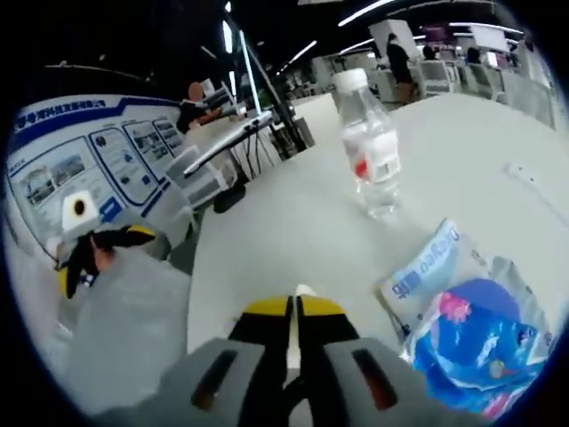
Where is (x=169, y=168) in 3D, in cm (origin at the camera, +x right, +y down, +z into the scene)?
(-106.1, -39.5, 134.1)

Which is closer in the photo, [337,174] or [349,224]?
[349,224]

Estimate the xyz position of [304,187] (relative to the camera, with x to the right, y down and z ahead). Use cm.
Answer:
(2.6, -5.2, 36.0)

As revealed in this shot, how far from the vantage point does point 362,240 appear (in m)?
0.209

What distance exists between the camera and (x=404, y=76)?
1.975m

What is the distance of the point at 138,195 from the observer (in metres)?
1.615

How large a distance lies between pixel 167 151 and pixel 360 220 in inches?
140.33

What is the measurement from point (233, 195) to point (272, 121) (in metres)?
0.219

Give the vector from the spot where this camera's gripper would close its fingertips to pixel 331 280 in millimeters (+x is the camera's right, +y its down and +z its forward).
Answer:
(32, 16, 61)

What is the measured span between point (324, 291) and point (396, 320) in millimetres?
83

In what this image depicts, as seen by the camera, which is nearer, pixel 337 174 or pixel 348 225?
pixel 348 225

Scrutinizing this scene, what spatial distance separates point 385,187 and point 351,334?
0.157m

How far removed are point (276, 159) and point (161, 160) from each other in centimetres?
207.6

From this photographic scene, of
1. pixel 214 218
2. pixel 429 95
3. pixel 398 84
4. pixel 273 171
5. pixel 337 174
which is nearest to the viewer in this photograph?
pixel 337 174

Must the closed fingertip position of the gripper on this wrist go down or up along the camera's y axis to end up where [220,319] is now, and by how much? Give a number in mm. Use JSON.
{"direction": "down", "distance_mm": 85}

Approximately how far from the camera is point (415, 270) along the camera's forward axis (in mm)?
132

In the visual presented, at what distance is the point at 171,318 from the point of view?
0.739ft

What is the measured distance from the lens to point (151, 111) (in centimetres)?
239.4

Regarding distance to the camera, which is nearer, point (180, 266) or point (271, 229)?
point (271, 229)

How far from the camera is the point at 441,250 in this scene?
0.128m

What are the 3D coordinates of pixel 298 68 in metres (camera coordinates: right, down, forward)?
(0.202, -4.088, 4.050)

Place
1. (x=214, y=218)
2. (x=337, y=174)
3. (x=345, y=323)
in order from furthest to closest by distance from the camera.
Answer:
(x=214, y=218)
(x=337, y=174)
(x=345, y=323)

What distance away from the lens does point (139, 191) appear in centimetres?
165.1

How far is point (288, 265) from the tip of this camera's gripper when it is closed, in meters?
0.106

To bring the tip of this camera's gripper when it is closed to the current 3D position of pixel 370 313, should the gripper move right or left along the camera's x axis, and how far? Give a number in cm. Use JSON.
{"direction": "right", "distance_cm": 6.1}

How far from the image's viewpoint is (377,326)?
12.9 cm

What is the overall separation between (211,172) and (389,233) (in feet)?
5.167
